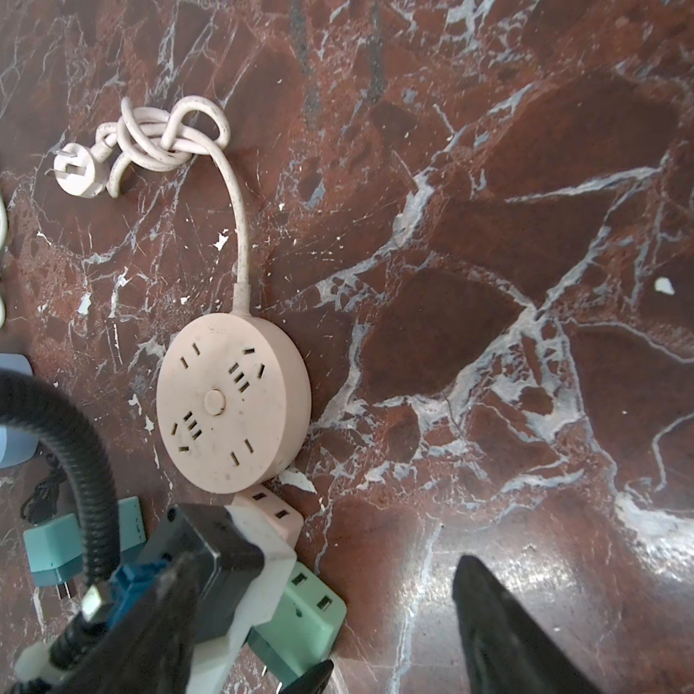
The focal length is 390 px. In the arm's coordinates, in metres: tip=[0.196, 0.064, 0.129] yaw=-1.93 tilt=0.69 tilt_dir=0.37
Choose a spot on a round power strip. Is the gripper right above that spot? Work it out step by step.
Round power strip: at (232, 399)
Where the gripper would land: (431, 460)
Offset right in the image ≈ -0.106 m
Offset up in the image ≈ 0.027 m
Image right, in the arm's axes = (cos(yaw), sin(yaw)) = (cos(-1.93), sin(-1.93)) = (-0.352, -0.936)
Image up, in the arm's axes = (-sin(yaw), cos(yaw)) = (0.936, -0.352)
Move = offset right · image right + offset up · image up = -0.106 · (-0.352, -0.936) + 0.027 · (0.936, -0.352) = (0.063, 0.090) m
Goal = tip + move = (0.196, 0.064) + (0.063, 0.090) = (0.259, 0.154) m
Distance to move = √(0.063² + 0.090²) = 0.110 m
Lined up (within 0.02 m)? 0.110 ≥ 0.02, so no
